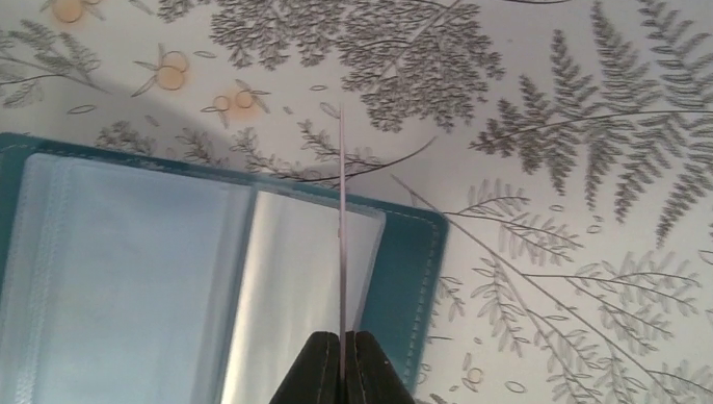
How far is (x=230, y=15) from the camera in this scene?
167mm

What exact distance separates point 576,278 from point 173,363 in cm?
15.4

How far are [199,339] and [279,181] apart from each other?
6.5 cm

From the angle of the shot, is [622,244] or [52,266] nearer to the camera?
[52,266]

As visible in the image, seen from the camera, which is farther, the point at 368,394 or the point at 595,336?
the point at 595,336

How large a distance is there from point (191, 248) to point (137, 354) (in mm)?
40

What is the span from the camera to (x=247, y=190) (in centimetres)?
15.8

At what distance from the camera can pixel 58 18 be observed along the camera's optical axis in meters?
0.165

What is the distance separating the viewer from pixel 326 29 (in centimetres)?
16.8

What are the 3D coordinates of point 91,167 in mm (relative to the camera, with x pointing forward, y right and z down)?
(136, -83, -11)

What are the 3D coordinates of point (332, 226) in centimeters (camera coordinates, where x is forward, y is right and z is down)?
(16.3, -0.9, 0.9)

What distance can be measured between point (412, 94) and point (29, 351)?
156 mm

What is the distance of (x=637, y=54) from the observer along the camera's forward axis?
17.1 cm

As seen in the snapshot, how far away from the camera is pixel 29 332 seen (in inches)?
5.30

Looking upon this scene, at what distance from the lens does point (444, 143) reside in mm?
172

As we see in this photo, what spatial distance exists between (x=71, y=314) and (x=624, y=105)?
0.209 m

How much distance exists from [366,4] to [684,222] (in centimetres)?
14.8

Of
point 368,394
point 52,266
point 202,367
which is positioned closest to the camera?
point 368,394

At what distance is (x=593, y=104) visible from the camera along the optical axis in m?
0.172

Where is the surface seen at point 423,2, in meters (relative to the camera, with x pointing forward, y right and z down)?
(0.168, 0.025, -0.075)

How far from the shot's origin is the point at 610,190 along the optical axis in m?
0.174

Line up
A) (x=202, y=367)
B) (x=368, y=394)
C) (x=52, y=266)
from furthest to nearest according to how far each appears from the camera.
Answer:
(x=202, y=367) > (x=52, y=266) > (x=368, y=394)

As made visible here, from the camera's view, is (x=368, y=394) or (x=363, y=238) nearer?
(x=368, y=394)
